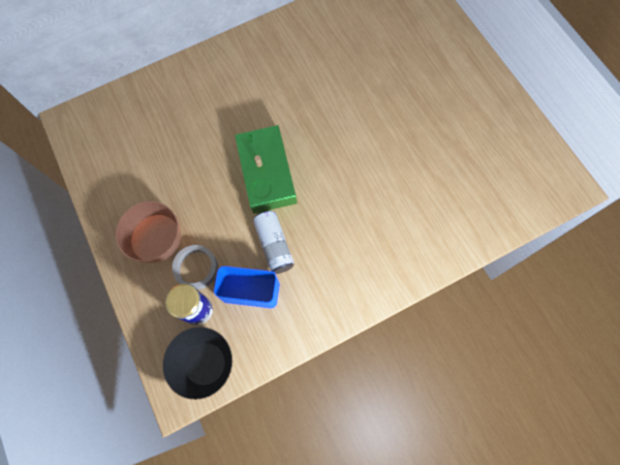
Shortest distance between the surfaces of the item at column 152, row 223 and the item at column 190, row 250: 10 millimeters
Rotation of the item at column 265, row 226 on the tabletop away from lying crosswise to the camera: 70 degrees
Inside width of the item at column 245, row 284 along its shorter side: 62 millimeters
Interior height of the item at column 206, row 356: 56 millimeters
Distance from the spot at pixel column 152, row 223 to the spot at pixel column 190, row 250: 124 millimeters
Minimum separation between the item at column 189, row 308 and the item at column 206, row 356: 13 millimeters
